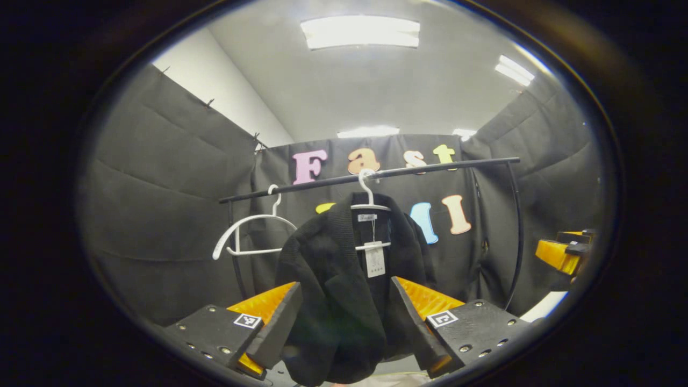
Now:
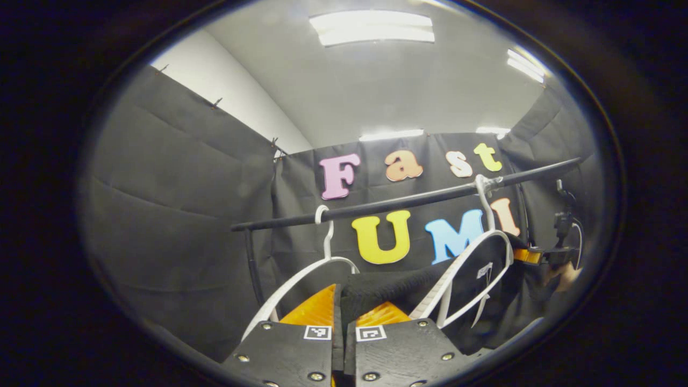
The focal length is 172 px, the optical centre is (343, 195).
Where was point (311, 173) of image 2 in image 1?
[285, 165]
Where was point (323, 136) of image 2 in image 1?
[305, 134]
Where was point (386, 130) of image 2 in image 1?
[363, 128]
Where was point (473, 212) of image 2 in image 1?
[423, 204]
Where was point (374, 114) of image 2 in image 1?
[352, 112]
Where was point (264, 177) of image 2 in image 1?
[245, 167]
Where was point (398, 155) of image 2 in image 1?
[360, 152]
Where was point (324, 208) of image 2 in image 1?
[275, 186]
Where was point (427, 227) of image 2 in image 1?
hidden
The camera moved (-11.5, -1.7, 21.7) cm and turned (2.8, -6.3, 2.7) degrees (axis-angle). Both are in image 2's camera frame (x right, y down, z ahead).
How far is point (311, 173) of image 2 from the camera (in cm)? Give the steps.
In image 1: (285, 165)
Lens distortion: small
Without the rotation = (285, 165) rotated by (-2.8, 6.3, -2.7) degrees = (305, 177)
Parallax in x = 305 − 311 = -6 px, too small to triangulate
Estimated depth ≈ 118.4 cm
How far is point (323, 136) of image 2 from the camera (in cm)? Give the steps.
In image 1: (305, 134)
Lens distortion: too large to triangulate
Estimated depth ≈ 282.9 cm
